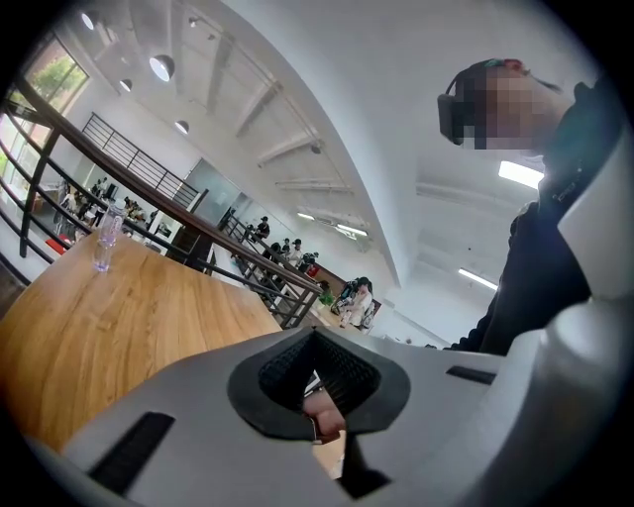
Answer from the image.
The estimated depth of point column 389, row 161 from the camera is 1546 millimetres.
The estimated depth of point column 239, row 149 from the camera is 4463 millimetres.
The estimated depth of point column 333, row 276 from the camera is 5285 millimetres.
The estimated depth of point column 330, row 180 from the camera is 3929 millimetres.
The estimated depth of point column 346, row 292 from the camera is 4028 millimetres.
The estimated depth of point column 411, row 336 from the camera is 3258 millimetres.
